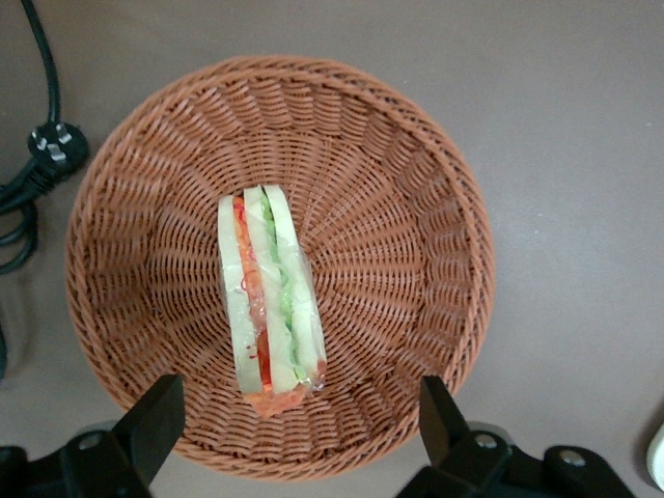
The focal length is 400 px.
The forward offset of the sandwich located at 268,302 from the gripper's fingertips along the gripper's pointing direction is 0.074 m.
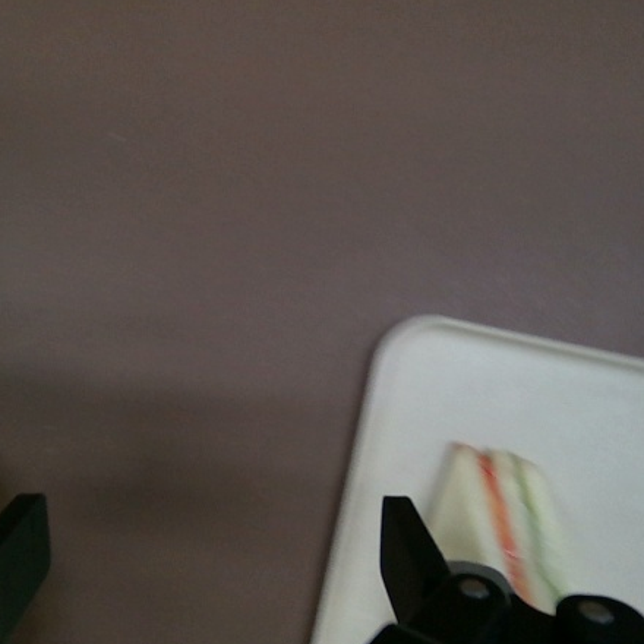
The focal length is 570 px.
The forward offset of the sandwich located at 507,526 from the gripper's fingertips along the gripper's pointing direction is 0.140 m.
